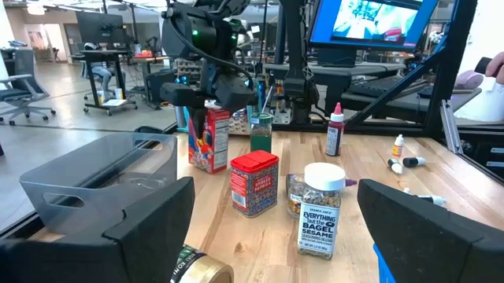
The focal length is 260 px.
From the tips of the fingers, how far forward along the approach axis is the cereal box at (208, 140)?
Roughly 38.8 cm
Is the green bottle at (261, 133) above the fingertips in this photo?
Yep
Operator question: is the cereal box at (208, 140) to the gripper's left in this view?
Yep
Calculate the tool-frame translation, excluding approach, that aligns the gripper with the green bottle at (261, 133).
Right: 0.2 cm, then down: 10.4 cm
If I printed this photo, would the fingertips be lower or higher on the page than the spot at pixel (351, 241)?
Higher
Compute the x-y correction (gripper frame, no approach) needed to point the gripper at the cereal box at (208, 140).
Left: 10.4 cm, then down: 11.2 cm
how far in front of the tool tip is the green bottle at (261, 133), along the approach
Roughly 40.9 cm
